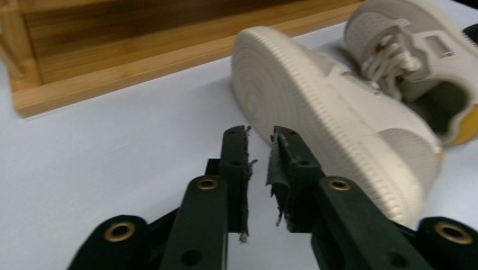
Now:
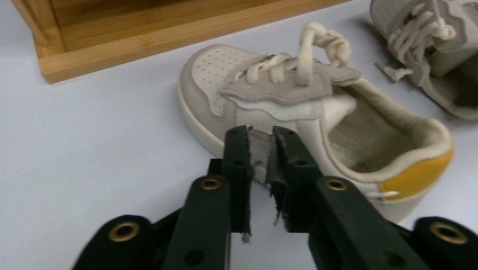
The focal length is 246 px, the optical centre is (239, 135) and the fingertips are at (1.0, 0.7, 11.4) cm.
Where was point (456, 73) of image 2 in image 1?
[426, 98]
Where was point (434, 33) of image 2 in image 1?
[401, 64]
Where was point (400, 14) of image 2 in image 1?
[371, 43]
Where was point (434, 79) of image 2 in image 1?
[406, 103]
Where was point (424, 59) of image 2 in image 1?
[395, 86]
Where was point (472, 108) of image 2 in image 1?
[442, 134]
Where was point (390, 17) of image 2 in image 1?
[362, 46]
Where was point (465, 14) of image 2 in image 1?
[428, 46]
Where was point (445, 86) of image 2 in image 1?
[418, 109]
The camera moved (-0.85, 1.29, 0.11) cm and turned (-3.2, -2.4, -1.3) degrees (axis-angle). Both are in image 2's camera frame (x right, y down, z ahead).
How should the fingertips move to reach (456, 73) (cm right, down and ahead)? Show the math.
Same point in image 1: (426, 98)
Lens distortion: small
Without the rotation = (426, 98) rotated by (3.2, 2.4, 1.3) degrees = (446, 87)
Disparity in y = 87 − 73 = 14 px
Pixels from centre = 87 − 135 = -48 px
Depth = (focal length × move down − pixels from centre × move ahead) ÷ disparity = (246 × 1.29 − (-48) × 0.11) ÷ 14 = (317.34 − (-5.28)) ÷ 14 = 322.62 ÷ 14 = 23.0 cm
Right of the camera ≈ 20.5 cm
Down from the camera ≈ -5.8 cm
Offset = (right, down, depth) − fingertips = (20.5, -5.8, 23.0) − (1.0, 0.7, 11.4) = (19.5, -6.5, 11.6) cm
Between the fingers? no
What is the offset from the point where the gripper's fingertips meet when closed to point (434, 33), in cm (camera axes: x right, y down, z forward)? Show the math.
Same point in image 1: (401, 64)
Lens distortion: small
Without the rotation = (401, 64) rotated by (3.2, 2.4, 1.3) degrees = (421, 51)
Disparity in y = 51 − 33 = 18 px
Pixels from centre = 51 − 135 = -84 px
Depth = (focal length × move down − pixels from centre × move ahead) ÷ disparity = (246 × 1.29 − (-84) × 0.11) ÷ 18 = (317.34 − (-9.24)) ÷ 18 = 326.58 ÷ 18 = 18.1 cm
Right of the camera ≈ 14.6 cm
Down from the camera ≈ -7.6 cm
Offset = (right, down, depth) − fingertips = (14.6, -7.6, 18.1) − (1.0, 0.7, 11.4) = (13.6, -8.3, 6.7) cm
Between the fingers? no
